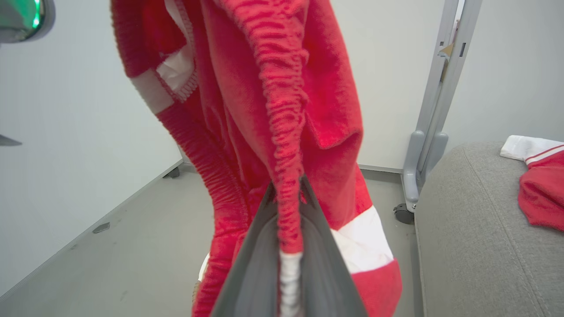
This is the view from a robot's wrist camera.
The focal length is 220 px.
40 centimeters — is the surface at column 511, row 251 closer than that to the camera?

Yes.

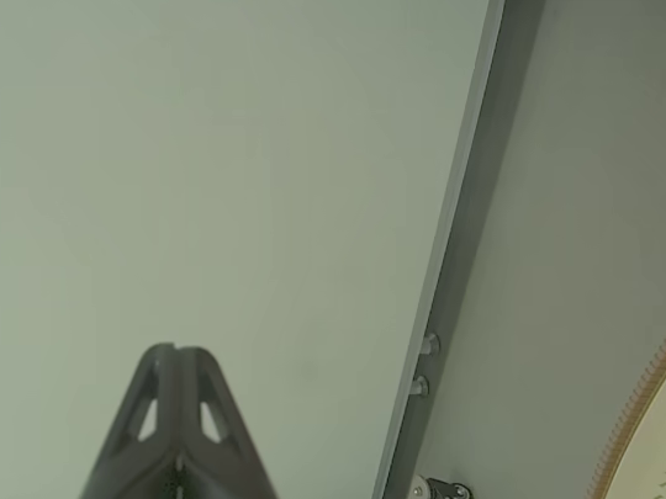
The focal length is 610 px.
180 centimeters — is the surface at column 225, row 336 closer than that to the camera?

Yes.

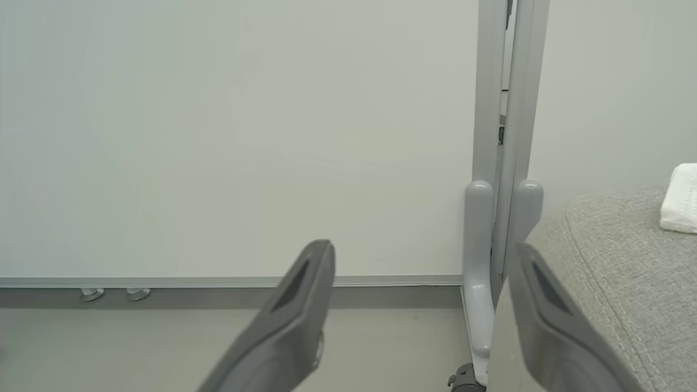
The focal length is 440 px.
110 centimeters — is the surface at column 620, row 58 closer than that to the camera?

Yes.

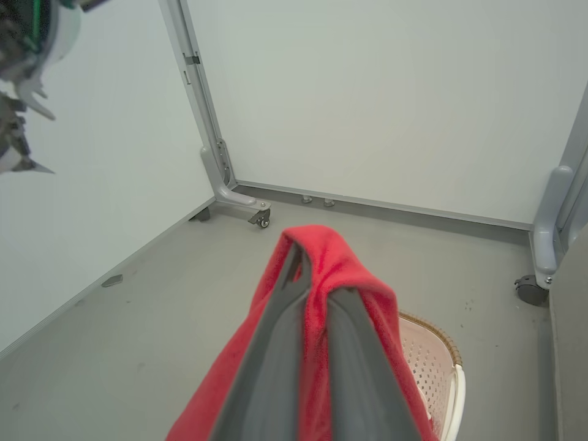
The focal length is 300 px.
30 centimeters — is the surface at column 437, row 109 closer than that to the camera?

No.

